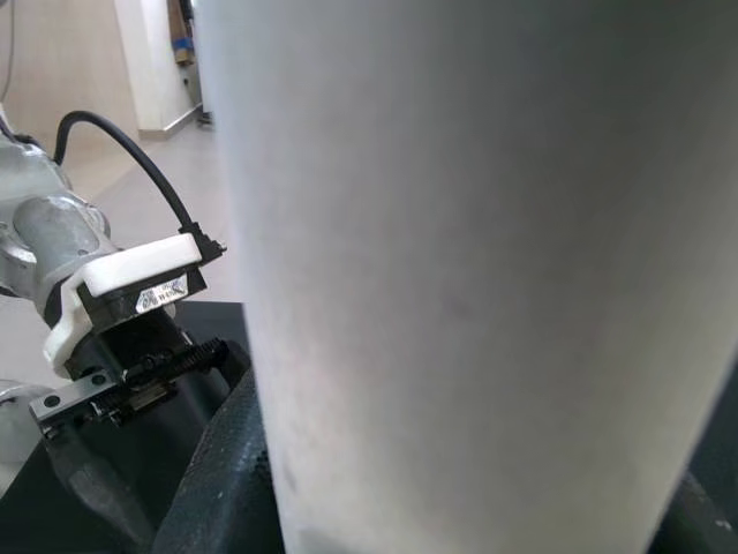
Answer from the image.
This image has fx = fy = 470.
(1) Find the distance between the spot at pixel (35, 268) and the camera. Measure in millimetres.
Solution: 254 millimetres.
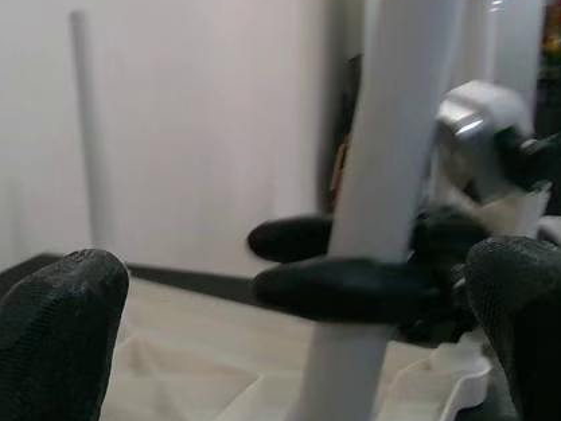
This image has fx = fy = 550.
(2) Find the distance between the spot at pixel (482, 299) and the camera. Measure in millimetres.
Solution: 95 millimetres.
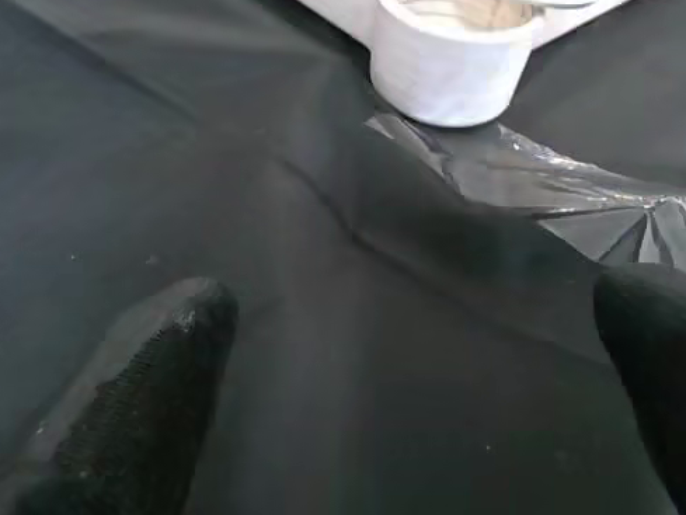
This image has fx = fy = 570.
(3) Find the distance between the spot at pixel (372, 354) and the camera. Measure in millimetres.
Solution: 130 millimetres.
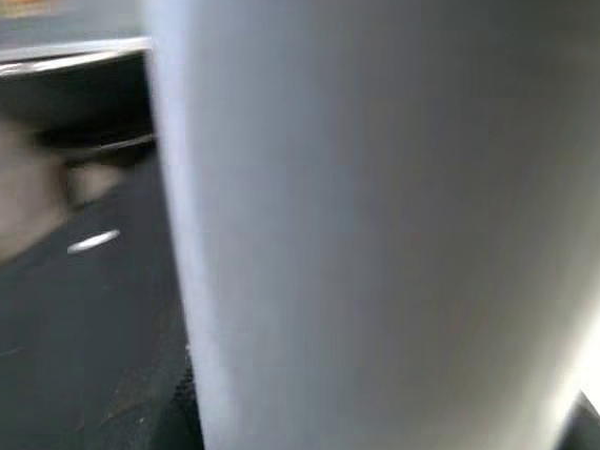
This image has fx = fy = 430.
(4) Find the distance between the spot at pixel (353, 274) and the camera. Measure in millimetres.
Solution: 53 millimetres.
